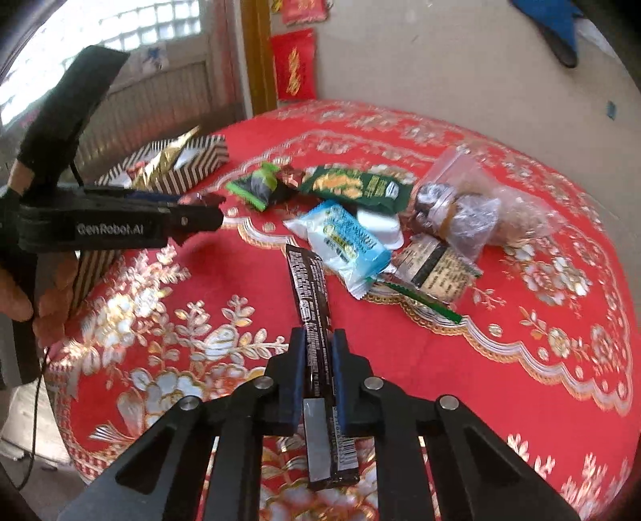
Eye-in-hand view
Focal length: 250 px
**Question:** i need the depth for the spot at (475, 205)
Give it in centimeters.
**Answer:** 15.5 cm.

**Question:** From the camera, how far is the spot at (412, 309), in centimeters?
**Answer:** It's about 15.5 cm away.

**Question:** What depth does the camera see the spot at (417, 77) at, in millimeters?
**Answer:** Around 446 mm.

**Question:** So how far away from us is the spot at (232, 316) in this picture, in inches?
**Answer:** 6.2 in from the camera.

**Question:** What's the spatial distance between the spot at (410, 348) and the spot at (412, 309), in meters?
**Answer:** 0.028 m or so.

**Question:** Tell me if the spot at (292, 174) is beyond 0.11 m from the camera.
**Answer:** Yes

